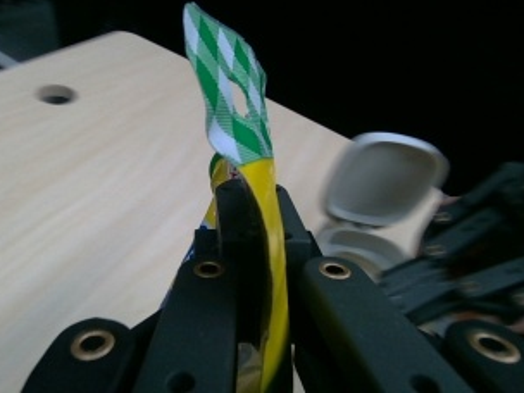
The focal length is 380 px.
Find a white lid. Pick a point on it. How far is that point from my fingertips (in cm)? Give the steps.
Where the fingertips would meet: at (247, 211), depth ≈ 11.4 cm
White lid: at (392, 166), depth ≈ 26.8 cm
Ahead = object depth - fingertip depth = 26.8 - 11.4 = 15.4 cm
Right of the fingertips ≈ 11.7 cm
Down from the fingertips ≈ -2.2 cm
Distance = √(ahead² + right² + down²) = √(15.4² + 11.7² + (-2.2)²) = 19.5 cm
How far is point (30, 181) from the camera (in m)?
0.380
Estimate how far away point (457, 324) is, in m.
0.061
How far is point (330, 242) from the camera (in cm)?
28.7
